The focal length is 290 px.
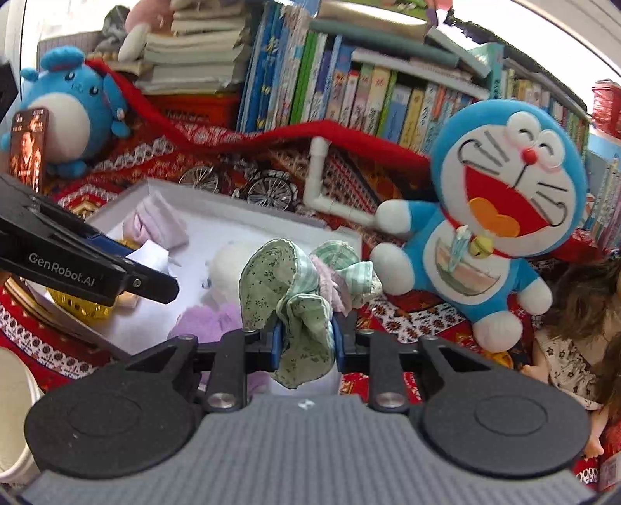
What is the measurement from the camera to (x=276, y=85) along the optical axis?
0.371m

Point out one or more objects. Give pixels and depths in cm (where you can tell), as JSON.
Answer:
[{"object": "blue round plush", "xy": [74, 113]}, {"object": "phone", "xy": [27, 148]}, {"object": "blue cat plush", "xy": [501, 210], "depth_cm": 21.2}, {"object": "white bowl", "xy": [12, 404]}]

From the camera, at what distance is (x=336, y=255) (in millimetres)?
153

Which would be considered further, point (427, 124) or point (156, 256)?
point (427, 124)

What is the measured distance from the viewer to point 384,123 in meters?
0.394

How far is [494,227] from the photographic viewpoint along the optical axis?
22.2 centimetres

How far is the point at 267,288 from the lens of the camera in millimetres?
136

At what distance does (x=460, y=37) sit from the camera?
0.328 metres

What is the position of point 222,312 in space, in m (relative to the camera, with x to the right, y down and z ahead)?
(-0.061, 0.047, 0.201)

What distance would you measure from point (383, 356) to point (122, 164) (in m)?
0.535

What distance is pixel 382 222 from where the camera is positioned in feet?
1.008

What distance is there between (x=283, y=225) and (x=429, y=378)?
28.7 centimetres

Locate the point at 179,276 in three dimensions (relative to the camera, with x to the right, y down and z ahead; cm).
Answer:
(-12.8, 2.8, 27.0)

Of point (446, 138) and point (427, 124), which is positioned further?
point (427, 124)

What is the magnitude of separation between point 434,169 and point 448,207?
0.039 m

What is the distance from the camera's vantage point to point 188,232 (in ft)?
1.067

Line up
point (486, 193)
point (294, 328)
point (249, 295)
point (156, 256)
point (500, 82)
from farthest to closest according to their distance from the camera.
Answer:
point (500, 82), point (486, 193), point (156, 256), point (249, 295), point (294, 328)

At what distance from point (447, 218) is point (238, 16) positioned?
411 mm
